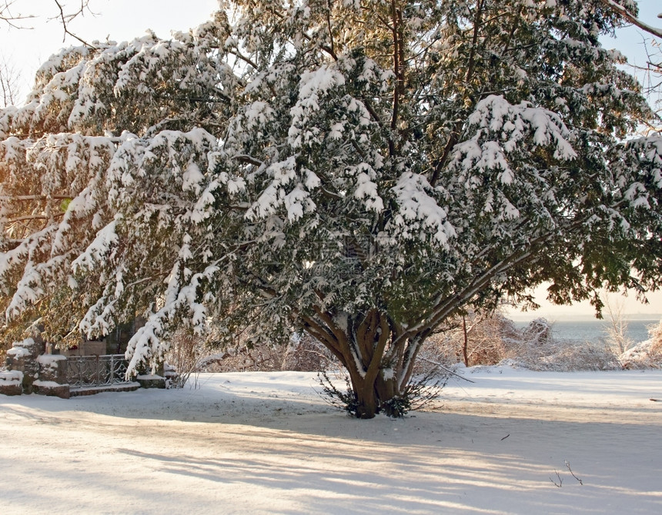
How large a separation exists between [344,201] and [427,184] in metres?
1.26

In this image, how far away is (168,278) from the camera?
7.56 meters

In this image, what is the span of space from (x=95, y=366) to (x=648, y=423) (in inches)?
538

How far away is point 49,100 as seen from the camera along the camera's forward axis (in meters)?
7.98

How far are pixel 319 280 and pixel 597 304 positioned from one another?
615 centimetres

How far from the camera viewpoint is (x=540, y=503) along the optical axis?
4.57 metres

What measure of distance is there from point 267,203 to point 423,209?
2.00m

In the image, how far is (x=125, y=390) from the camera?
14.7 metres

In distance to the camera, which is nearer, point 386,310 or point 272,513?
point 272,513

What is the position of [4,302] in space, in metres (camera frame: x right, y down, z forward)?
(-5.59, 0.77, 8.71)

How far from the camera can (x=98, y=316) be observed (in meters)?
7.08

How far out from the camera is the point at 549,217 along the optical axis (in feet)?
22.8

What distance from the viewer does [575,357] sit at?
21.6 m

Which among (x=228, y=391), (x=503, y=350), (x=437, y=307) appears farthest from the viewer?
(x=503, y=350)

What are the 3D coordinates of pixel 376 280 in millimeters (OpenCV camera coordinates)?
(666, 341, 7406)

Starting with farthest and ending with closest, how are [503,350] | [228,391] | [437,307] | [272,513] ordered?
1. [503,350]
2. [228,391]
3. [437,307]
4. [272,513]

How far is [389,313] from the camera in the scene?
793cm

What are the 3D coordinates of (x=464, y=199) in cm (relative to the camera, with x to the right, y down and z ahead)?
(201, -87, 765)

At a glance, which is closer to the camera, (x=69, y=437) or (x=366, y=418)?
(x=69, y=437)

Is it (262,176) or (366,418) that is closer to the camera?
(262,176)

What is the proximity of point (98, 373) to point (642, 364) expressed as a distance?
64.9ft

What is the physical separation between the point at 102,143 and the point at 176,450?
14.2ft

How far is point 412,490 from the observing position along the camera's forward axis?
16.0 feet
